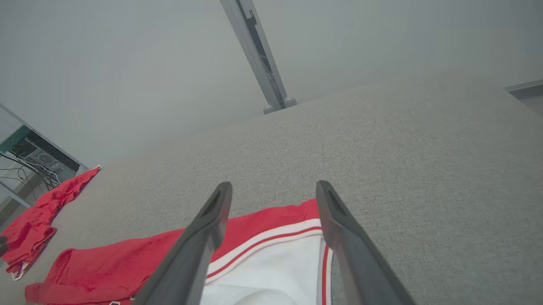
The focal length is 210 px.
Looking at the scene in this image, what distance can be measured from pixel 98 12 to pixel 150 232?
618mm

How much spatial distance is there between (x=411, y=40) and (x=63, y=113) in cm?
117.7

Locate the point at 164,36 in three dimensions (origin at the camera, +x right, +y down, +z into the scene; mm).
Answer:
(-295, -367, 566)

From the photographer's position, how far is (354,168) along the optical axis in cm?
25.1

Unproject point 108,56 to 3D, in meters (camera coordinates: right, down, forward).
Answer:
(-0.485, -0.339, 0.606)

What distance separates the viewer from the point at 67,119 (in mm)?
777

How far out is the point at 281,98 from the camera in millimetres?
708

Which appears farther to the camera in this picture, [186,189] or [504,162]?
[186,189]

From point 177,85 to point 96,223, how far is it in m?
0.473

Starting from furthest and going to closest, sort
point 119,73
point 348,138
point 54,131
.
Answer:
point 54,131, point 119,73, point 348,138

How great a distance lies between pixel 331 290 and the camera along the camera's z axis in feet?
0.587

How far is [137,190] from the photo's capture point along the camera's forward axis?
0.397 metres

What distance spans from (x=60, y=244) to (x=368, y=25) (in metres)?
0.837

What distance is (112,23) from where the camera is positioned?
1.779 feet

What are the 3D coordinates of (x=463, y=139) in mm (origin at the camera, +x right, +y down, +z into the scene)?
(218, -35, 233)

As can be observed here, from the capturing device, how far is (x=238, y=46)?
1.907ft

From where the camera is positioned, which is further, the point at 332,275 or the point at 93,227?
the point at 93,227

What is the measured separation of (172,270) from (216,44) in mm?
654

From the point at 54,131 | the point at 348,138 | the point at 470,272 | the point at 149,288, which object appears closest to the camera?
the point at 149,288

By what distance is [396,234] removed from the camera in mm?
193

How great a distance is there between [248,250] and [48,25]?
837mm

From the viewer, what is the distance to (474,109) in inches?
10.02

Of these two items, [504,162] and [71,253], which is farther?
[71,253]
